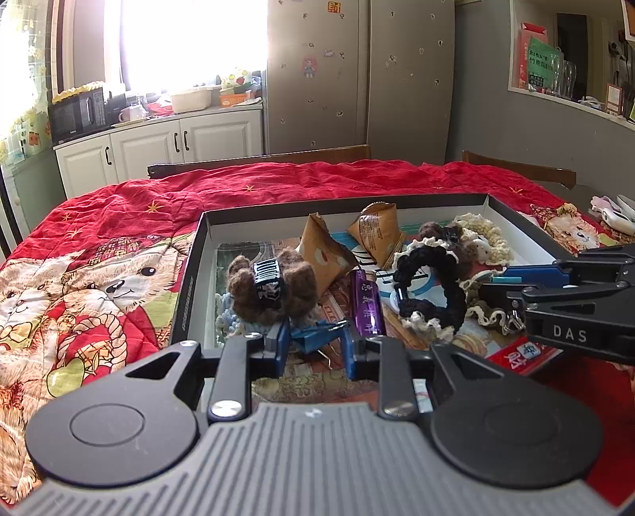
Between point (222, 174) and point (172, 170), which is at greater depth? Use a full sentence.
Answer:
Of point (222, 174) and point (172, 170), the one sitting further away is point (172, 170).
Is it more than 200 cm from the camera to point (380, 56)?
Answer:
No
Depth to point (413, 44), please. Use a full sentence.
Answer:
The distance between the lens and point (413, 44) is 106.5 cm.
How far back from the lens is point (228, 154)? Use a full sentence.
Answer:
From where the picture was taken, point (228, 154) is about 153.7 cm away.
